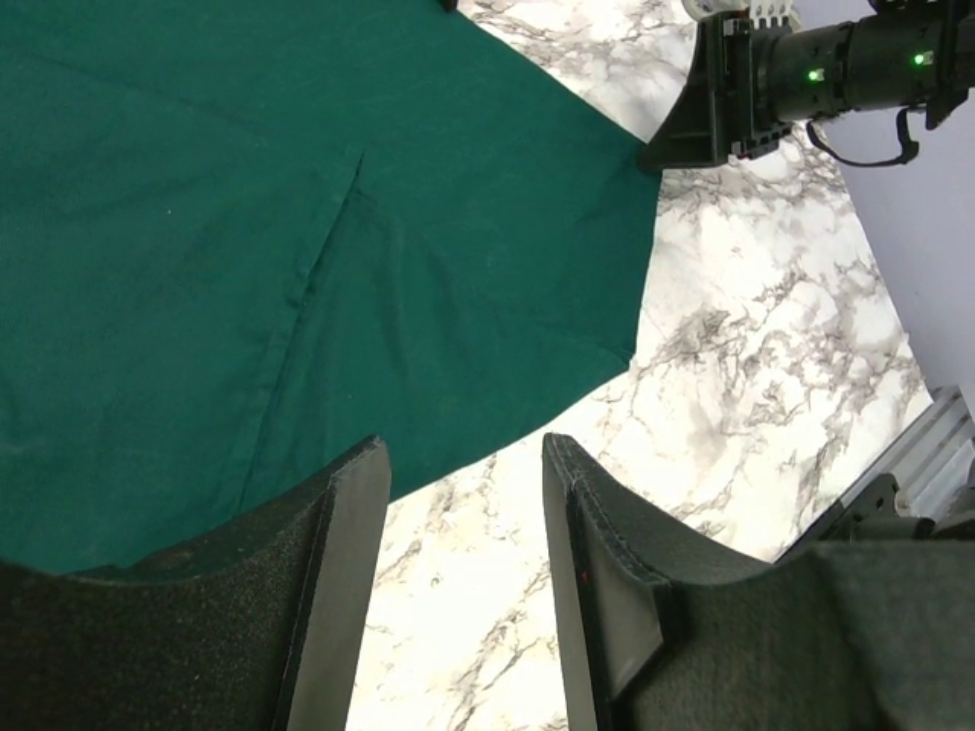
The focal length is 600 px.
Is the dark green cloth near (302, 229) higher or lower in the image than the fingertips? The dark green cloth near (302, 229) is higher in the image.
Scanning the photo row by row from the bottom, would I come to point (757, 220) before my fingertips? No.
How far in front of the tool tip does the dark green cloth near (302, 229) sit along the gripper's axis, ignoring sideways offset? I'd say 16.0 centimetres.
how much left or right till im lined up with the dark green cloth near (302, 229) 8.4 centimetres left, roughly.
